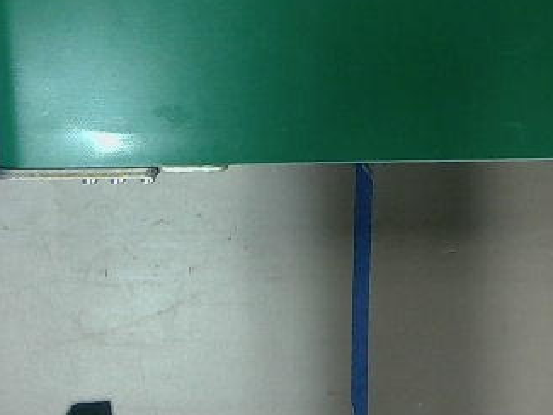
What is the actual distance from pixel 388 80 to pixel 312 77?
1.46 inches

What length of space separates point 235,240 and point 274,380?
0.09 m

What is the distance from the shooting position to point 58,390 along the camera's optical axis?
1.611 ft

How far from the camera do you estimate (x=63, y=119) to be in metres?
0.38

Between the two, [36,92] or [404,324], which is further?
[404,324]

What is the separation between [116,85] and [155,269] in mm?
134

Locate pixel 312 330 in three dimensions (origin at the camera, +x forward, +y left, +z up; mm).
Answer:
(482, -22, -73)

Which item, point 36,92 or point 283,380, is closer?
point 36,92

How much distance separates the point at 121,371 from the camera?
488mm

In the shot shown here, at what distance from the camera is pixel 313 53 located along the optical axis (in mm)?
374

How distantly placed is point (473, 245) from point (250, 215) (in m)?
0.13

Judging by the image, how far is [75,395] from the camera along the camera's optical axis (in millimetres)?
492

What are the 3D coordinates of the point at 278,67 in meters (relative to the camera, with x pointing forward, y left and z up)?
(0.375, -0.001, 0.067)

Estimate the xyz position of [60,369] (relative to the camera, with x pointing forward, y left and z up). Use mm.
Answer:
(488, 129, -97)

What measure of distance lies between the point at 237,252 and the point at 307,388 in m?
0.10

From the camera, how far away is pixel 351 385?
1.606 feet

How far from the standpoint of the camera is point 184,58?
0.38 m

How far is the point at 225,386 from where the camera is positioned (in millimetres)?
490

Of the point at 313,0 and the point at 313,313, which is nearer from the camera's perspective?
the point at 313,0

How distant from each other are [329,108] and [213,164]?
63 millimetres

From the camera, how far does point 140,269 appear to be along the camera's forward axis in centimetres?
47.3
